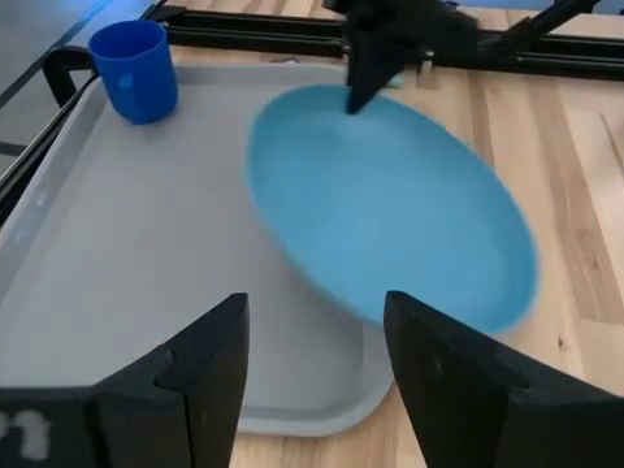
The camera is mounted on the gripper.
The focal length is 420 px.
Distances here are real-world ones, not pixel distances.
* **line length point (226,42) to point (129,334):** 18.6 in
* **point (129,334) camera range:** 13.3 in
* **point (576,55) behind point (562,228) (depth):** 7.8 in
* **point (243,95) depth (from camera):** 21.8 in
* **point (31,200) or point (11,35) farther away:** point (11,35)
